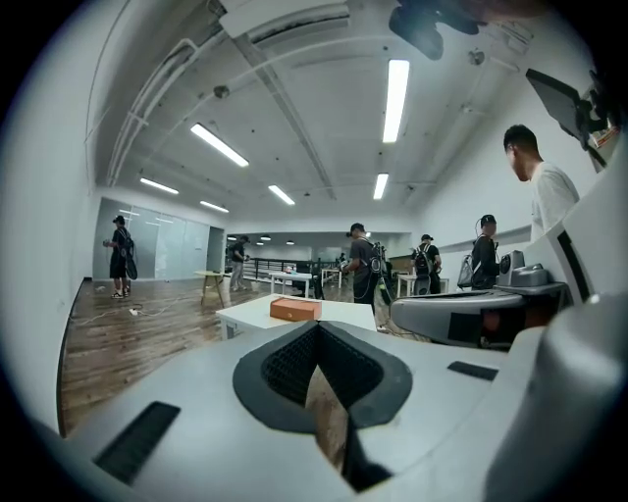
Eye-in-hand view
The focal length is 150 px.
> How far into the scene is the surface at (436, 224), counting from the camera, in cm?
299.4 centimetres.
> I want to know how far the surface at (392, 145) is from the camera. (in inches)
94.8 inches.
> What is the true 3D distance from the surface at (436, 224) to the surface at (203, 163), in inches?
245.8 inches.
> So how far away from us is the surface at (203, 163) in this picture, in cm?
315.6 centimetres.
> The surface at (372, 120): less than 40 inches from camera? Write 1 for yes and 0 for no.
0
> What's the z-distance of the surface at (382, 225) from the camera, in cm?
469.5 centimetres.
